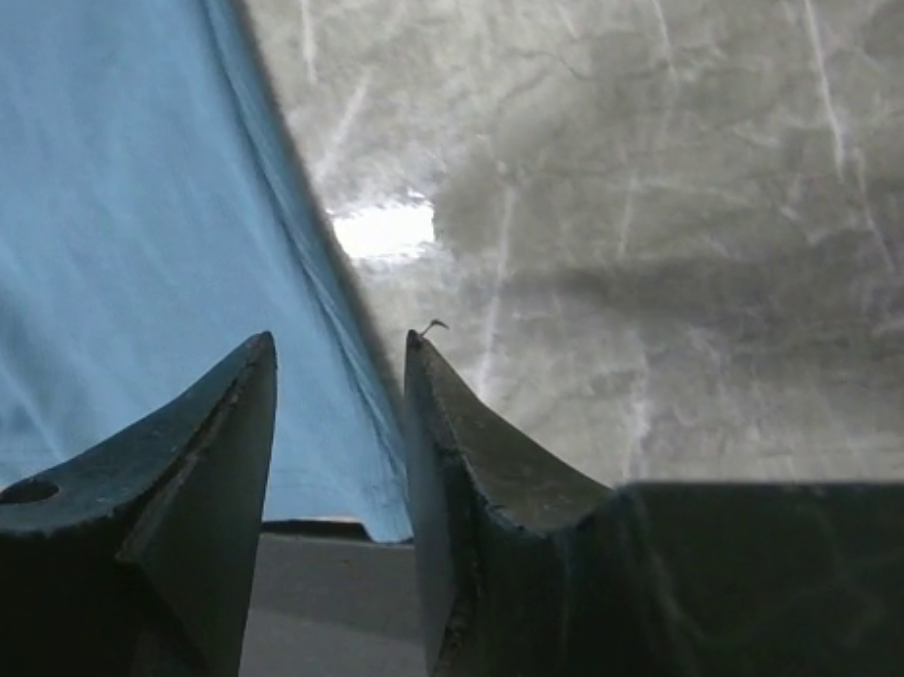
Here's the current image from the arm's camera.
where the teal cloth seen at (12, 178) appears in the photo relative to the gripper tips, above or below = Above.
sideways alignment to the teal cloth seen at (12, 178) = Left by 0.10 m.
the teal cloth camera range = 0.23 m.
